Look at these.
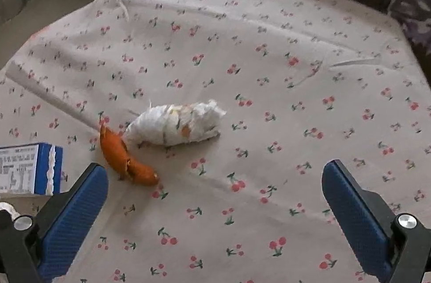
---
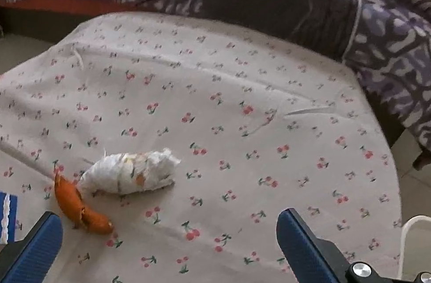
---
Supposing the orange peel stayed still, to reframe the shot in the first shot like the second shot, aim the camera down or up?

up

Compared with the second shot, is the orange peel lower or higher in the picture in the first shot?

higher

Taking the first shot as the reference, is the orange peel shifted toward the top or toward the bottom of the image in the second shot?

toward the bottom

